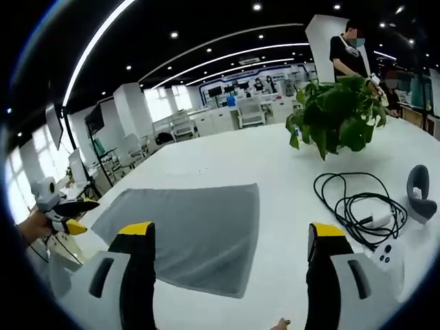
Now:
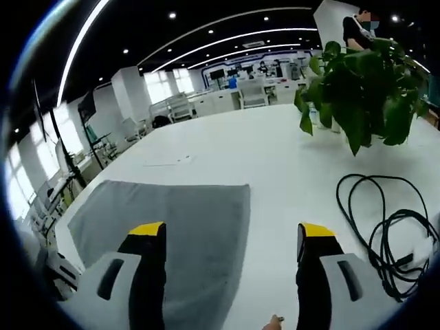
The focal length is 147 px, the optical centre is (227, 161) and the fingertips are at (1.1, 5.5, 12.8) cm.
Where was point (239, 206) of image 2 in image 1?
[251, 200]
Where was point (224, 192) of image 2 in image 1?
[238, 190]
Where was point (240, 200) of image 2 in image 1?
[251, 196]
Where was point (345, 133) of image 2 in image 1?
[317, 146]
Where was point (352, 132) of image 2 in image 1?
[322, 145]
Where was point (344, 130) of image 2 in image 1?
[317, 145]
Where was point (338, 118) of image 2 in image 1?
[313, 137]
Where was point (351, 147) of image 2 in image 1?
[321, 155]
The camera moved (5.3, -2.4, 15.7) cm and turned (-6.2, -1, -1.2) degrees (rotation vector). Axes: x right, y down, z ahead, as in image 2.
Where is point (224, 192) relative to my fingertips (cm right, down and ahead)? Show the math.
In image 1: (238, 190)
Lens distortion: small
Corrected for the turn = (238, 190) rotated by (6.2, 1, 1.2) degrees = (240, 174)
Shift in y = 174 − 192 = -18 px
Pixels from centre = 174 − 161 = 13 px
Depth = (focal length × move down − pixels from centre × move ahead) ÷ shift = (147 × (-2.4) − 13 × 15.7) ÷ (-18) = (-352.8 − 204.1) ÷ (-18) = -556.9 ÷ (-18) = 30.9 cm
Right of the camera ≈ -0.7 cm
Down from the camera ≈ 6.7 cm
From the fingertips = (right, down, depth) − fingertips = (-0.7, 6.7, 30.9) − (1.1, 5.5, 12.8) = (-1.8, 1.2, 18.1) cm
Would the fingertips close on that exact spot? no
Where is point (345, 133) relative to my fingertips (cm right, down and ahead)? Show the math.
In image 1: (317, 146)
Lens distortion: too large to triangulate
Depth by eye ≈ 20.9 cm
Right of the camera ≈ 22.5 cm
Down from the camera ≈ -5.4 cm
From the fingertips = (right, down, depth) − fingertips = (22.5, -5.4, 20.9) − (1.1, 5.5, 12.8) = (21.4, -10.9, 8.1) cm
Would the fingertips close on that exact spot? no
